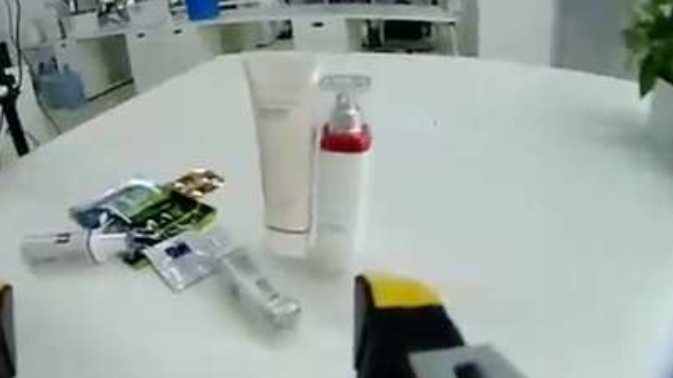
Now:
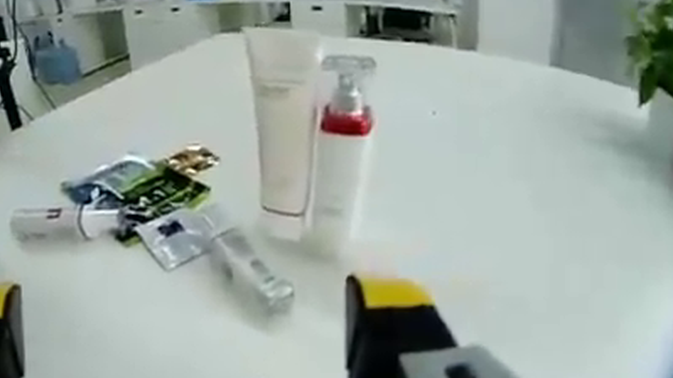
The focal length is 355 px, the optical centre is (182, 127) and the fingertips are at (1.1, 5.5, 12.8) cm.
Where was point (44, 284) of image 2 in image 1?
[54, 307]
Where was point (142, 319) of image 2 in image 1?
[151, 339]
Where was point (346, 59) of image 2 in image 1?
[343, 79]
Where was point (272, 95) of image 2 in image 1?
[271, 116]
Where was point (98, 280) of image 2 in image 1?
[108, 303]
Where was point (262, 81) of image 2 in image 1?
[262, 103]
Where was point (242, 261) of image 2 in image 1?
[248, 281]
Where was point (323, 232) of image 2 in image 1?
[326, 248]
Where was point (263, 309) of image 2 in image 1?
[270, 326]
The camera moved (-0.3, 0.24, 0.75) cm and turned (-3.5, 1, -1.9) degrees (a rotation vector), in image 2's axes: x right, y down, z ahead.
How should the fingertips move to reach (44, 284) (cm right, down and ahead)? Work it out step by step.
Same point in image 1: (54, 307)
Lens distortion: too large to triangulate
Estimated depth ≈ 28.4 cm
Right of the camera ≈ -12.6 cm
Down from the camera ≈ 14.3 cm
From the fingertips = (right, down, depth) − fingertips = (-12.6, 14.3, 28.4) − (1.1, 5.5, 12.8) = (-13.7, 8.8, 15.6) cm
Is that point where the fingertips would close? no
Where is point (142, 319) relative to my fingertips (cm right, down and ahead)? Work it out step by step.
Same point in image 1: (151, 339)
Lens distortion: too large to triangulate
Estimated depth ≈ 24.4 cm
Right of the camera ≈ -3.1 cm
Down from the camera ≈ 14.8 cm
From the fingertips = (right, down, depth) − fingertips = (-3.1, 14.8, 24.4) − (1.1, 5.5, 12.8) = (-4.2, 9.3, 11.6) cm
Is that point where the fingertips would close? no
